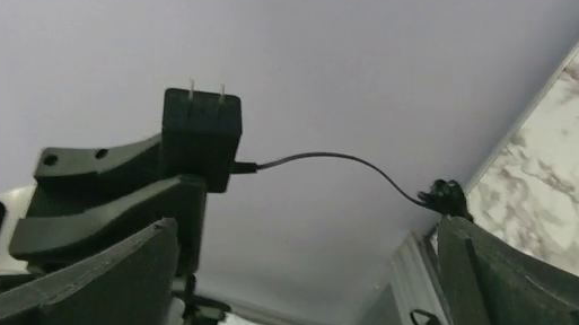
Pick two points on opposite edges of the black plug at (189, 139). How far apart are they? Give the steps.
Physical size ≈ 3.3 cm
Edges: (161, 136), (237, 145)
Apparent size = √((237 − 161)² + (145 − 136)²) = 77 px
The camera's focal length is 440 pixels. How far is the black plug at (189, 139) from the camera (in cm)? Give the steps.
Distance from the camera = focal length × physical size / apparent size = 440 × 3.3 / 77 = 18.9 cm
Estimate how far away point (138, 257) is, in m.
0.11
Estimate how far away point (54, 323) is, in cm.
7.8
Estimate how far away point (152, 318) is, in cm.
12.2
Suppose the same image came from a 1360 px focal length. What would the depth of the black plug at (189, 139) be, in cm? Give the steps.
Distance from the camera = focal length × physical size / apparent size = 1360 × 3.3 / 77 = 58.3 cm
